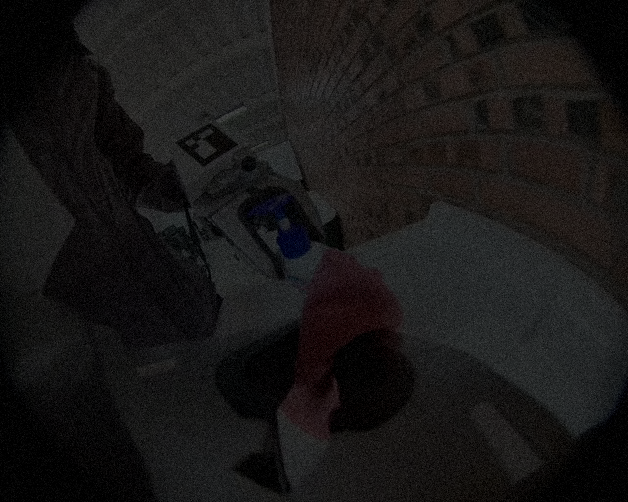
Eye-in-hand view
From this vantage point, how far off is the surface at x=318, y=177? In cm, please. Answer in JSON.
{"estimate_cm": 161.7}
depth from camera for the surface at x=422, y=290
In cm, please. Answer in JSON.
{"estimate_cm": 18.5}
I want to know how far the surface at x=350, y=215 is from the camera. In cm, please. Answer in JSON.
{"estimate_cm": 101.0}
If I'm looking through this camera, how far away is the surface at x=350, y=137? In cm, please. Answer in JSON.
{"estimate_cm": 54.6}
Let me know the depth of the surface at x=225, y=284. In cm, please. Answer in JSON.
{"estimate_cm": 215.0}
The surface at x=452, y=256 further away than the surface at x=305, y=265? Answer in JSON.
{"estimate": true}
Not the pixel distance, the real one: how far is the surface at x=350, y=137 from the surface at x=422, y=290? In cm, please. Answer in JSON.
{"estimate_cm": 64.7}
